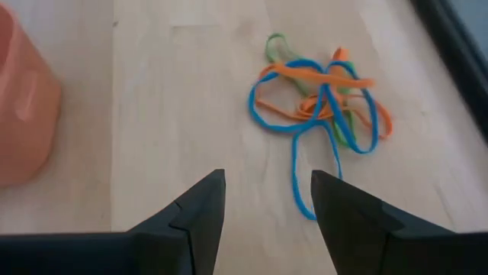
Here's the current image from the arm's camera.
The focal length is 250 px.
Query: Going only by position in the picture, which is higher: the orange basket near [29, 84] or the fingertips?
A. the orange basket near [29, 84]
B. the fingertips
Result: A. the orange basket near [29, 84]
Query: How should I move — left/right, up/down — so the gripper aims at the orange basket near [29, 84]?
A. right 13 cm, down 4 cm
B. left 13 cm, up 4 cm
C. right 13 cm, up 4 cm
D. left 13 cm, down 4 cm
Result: B. left 13 cm, up 4 cm
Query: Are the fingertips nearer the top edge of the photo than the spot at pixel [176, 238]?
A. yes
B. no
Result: A. yes
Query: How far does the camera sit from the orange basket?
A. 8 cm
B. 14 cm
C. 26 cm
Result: B. 14 cm
